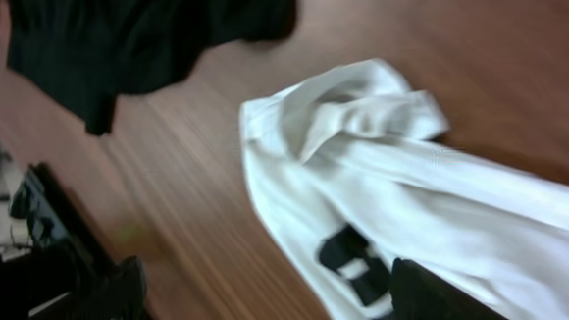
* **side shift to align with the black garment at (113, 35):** Left: 7 inches.
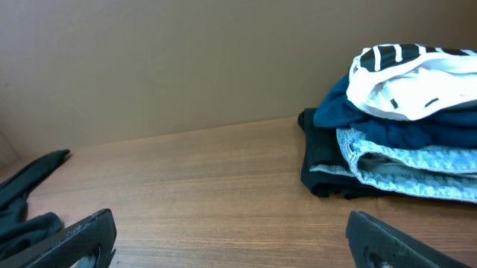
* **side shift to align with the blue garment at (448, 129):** Right: 11 inches.
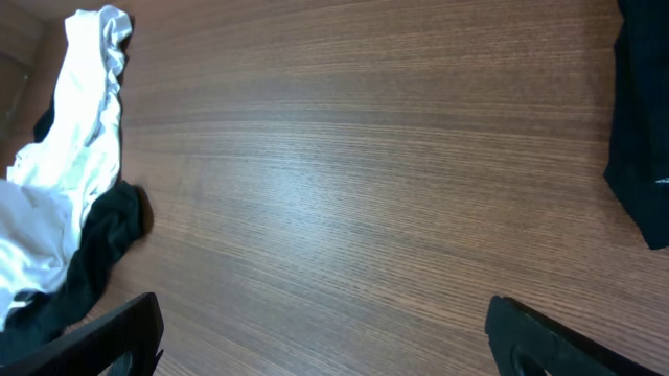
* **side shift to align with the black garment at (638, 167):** Right: 7 inches.
